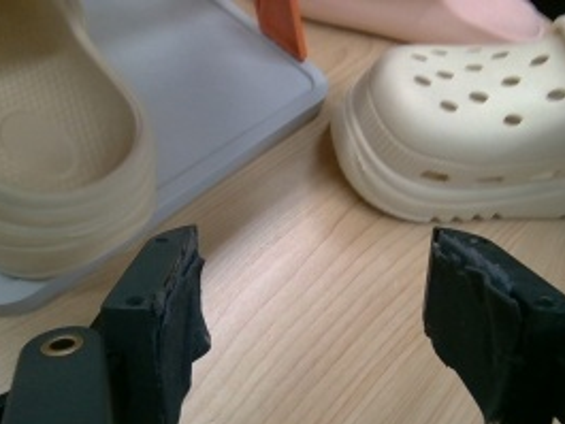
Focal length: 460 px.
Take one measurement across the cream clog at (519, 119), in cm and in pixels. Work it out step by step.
Actual size ≈ 10.7 cm
Endpoints: (503, 46), (541, 217)
Size in pixels = √((541 - 503)² + (217 - 46)²) = 175 px
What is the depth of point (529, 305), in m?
0.07
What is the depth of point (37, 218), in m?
0.16
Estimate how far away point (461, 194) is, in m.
0.26
